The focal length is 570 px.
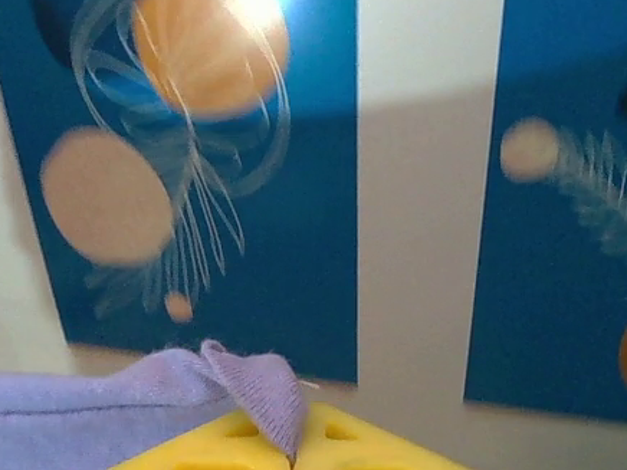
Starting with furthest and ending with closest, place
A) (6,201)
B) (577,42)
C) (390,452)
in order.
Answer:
(6,201), (577,42), (390,452)

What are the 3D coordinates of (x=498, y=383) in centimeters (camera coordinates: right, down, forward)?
(20.6, 16.6, 64.3)

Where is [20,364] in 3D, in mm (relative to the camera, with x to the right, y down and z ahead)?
(-440, 195, 826)

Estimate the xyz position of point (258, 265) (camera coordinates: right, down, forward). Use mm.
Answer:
(-64, 35, 649)

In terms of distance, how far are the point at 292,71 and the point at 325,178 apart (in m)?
0.113

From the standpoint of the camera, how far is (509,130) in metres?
0.521

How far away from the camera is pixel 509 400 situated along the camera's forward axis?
0.649 meters

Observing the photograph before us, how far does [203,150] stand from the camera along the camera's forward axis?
1.975 ft

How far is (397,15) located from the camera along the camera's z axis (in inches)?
19.69

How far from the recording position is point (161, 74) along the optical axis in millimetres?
575

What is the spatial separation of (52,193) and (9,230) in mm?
100

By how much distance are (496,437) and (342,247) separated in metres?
0.297

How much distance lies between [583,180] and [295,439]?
0.520 m

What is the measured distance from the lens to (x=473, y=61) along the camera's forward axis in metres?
0.503

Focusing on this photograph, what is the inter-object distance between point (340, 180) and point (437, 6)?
18.7 centimetres

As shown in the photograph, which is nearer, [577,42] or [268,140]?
[577,42]

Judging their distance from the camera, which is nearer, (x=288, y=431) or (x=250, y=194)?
(x=288, y=431)

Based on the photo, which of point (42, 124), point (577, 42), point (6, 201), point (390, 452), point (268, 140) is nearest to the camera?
point (390, 452)

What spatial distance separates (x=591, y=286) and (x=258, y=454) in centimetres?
57.1

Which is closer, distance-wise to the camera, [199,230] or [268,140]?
[268,140]

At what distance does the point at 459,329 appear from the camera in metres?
0.624

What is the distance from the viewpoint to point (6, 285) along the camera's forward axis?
2.502 ft

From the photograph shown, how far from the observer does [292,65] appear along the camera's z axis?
0.541m
